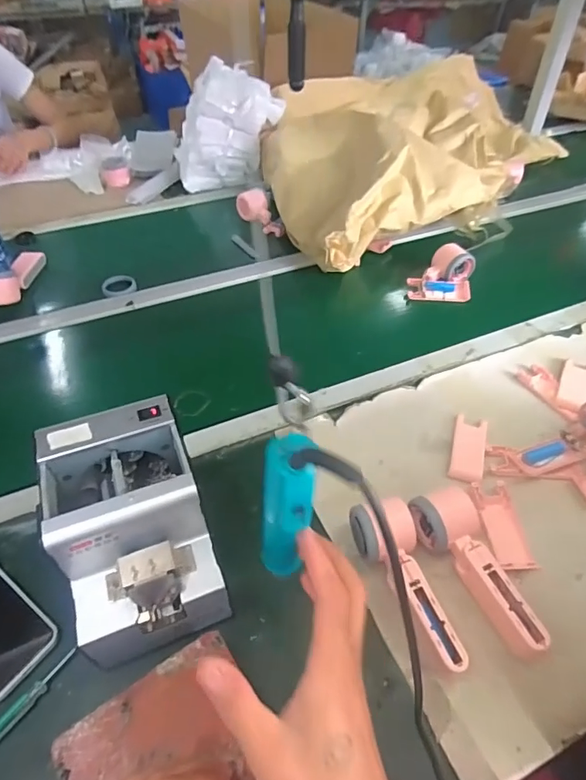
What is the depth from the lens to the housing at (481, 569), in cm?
47.1
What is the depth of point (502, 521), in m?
0.523
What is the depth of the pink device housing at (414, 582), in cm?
45.8
